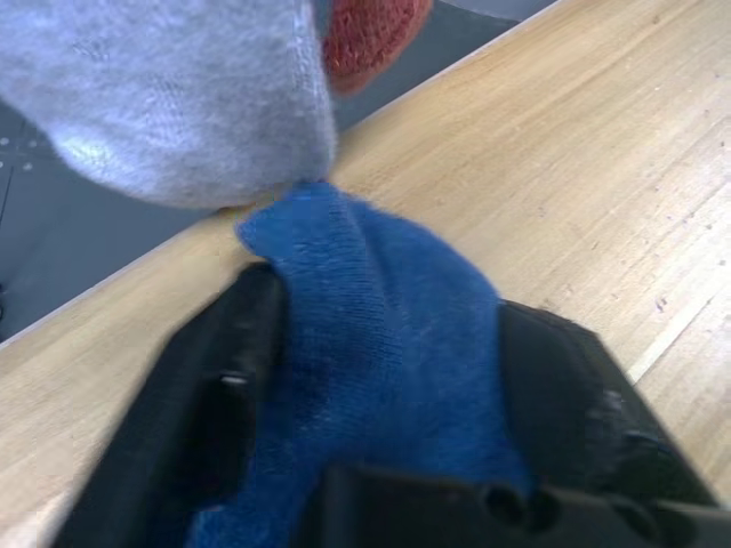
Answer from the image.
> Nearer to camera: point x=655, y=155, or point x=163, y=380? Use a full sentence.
Of point x=163, y=380 and point x=655, y=155, the one nearer the lens is point x=163, y=380.
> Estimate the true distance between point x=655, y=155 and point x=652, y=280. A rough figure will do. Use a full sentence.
Point x=655, y=155 and point x=652, y=280 are 43 mm apart.
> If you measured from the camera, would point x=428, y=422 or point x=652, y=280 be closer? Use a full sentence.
Of point x=428, y=422 and point x=652, y=280, nearest the camera position is point x=428, y=422.
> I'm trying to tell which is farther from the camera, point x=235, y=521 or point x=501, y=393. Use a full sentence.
When point x=235, y=521 and point x=501, y=393 are compared by camera distance, the farther is point x=501, y=393.
